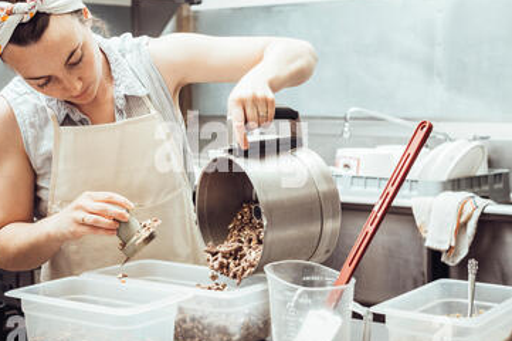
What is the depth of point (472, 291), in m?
1.346
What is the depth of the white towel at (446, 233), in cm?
293.0
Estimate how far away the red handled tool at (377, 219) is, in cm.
127.8
